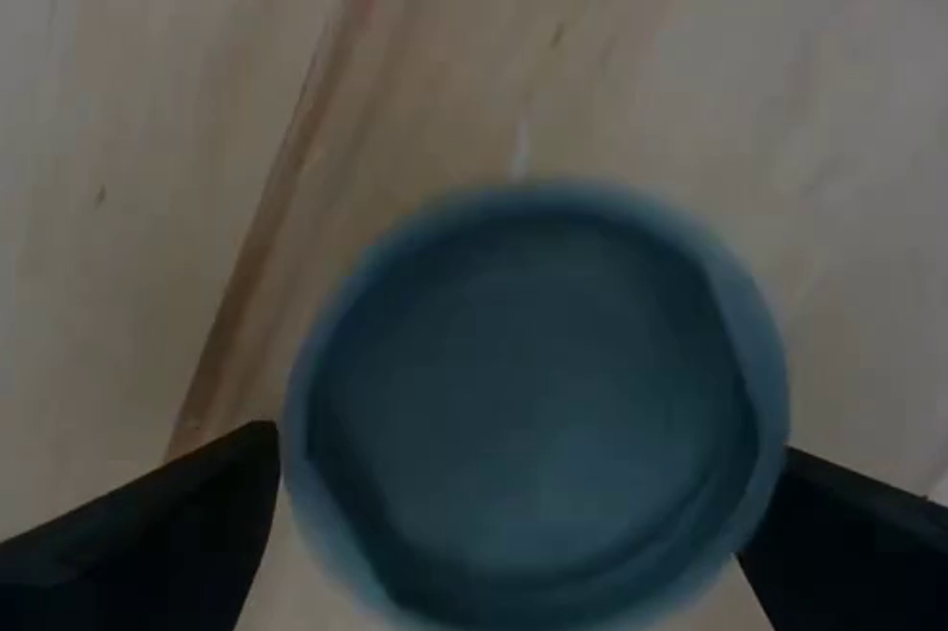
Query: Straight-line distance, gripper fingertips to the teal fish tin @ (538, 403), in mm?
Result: Estimated at 23 mm.
